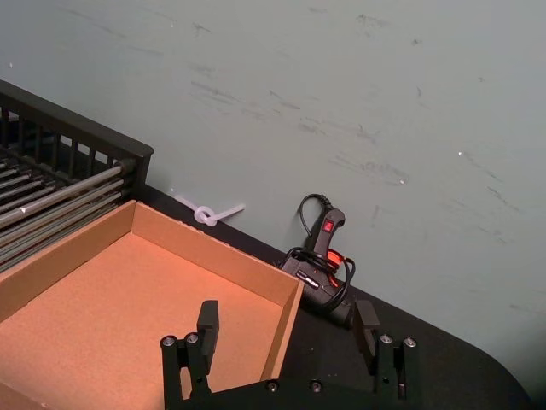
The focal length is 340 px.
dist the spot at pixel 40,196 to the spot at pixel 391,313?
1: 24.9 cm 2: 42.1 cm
2
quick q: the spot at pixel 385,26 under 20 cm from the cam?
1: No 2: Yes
1
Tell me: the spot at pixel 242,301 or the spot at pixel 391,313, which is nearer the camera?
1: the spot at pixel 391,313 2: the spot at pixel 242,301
2
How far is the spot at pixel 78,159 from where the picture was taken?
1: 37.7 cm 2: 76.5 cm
1
